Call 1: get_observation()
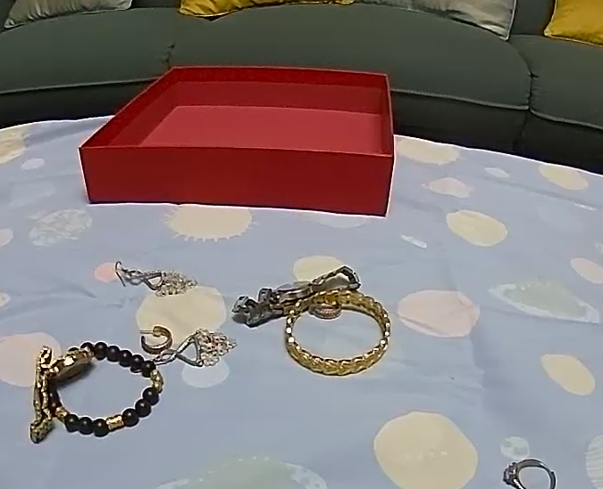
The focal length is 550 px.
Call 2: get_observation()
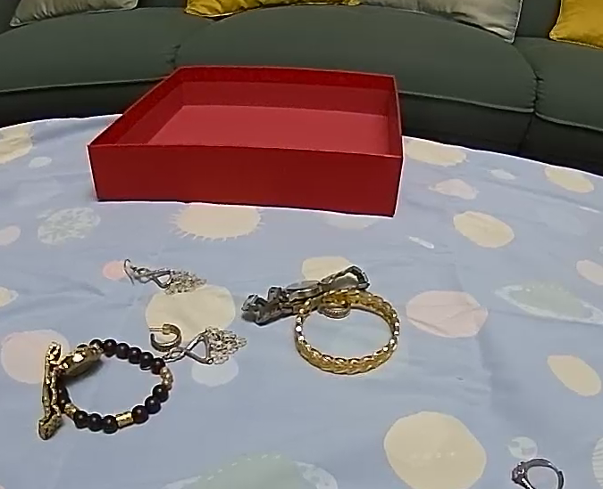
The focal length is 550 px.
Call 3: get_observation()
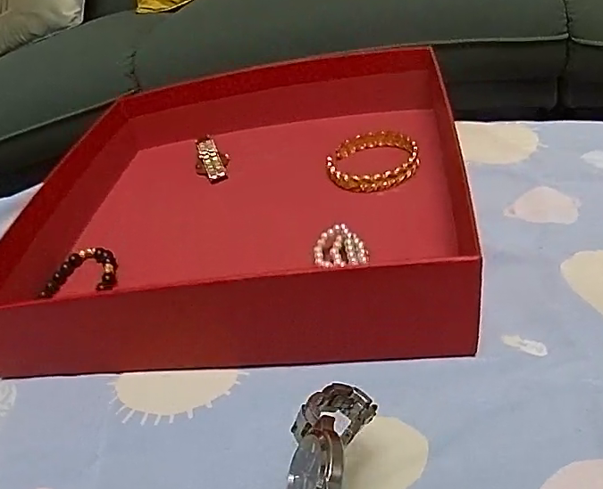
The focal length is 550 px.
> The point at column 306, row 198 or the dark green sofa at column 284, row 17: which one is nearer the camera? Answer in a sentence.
The point at column 306, row 198 is closest.
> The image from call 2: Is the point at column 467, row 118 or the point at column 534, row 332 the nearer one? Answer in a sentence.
I'd say the point at column 534, row 332.
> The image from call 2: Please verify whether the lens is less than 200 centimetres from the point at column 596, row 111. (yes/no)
yes
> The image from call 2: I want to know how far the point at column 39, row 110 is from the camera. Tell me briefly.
115.2 centimetres.
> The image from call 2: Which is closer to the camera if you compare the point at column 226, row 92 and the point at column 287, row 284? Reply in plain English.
The point at column 287, row 284, by the look of it.
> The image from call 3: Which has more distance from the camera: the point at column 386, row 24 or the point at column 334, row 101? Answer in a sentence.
The farther one is the point at column 386, row 24.
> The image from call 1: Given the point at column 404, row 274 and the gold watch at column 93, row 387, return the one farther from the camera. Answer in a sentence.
The point at column 404, row 274 is the farther one.
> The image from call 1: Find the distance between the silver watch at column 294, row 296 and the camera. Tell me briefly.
31.7 centimetres or so.
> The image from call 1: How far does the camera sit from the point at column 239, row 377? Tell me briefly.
Close to 27.2 centimetres.
